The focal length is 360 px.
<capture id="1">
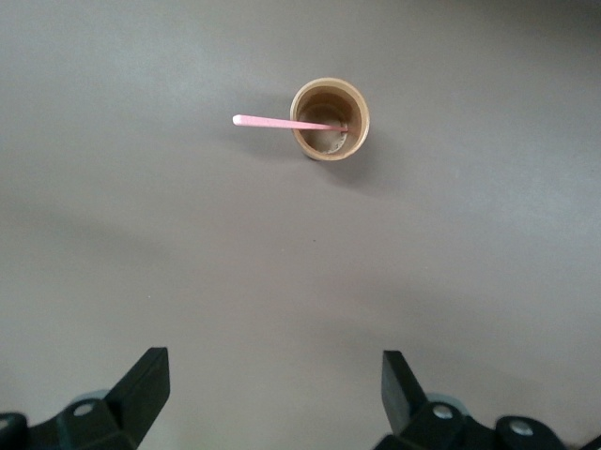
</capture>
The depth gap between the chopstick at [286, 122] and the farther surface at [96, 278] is 18 cm.
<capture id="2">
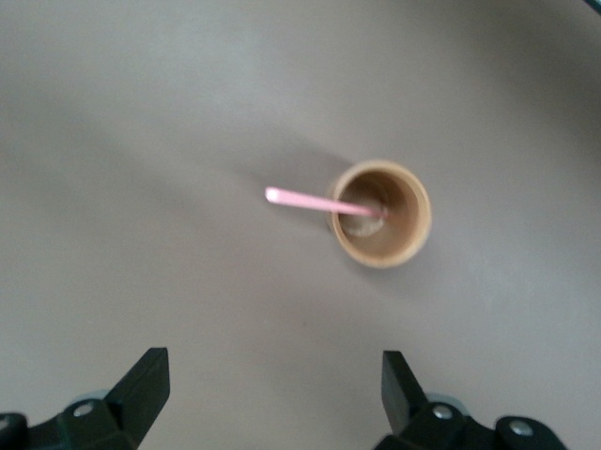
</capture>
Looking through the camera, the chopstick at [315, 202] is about 25 cm away.
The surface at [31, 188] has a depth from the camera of 41 cm.
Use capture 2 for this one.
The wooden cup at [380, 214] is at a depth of 38 cm.
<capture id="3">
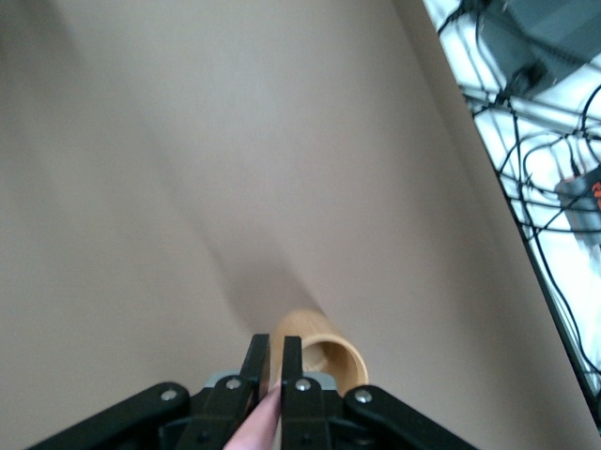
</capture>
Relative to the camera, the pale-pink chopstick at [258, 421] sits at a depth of 11 cm.
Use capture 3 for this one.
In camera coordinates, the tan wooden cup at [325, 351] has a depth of 30 cm.
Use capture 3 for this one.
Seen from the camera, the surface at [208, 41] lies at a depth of 43 cm.
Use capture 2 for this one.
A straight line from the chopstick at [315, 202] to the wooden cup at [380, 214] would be 16 cm long.
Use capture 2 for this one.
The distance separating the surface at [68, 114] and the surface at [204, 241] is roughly 21 cm.
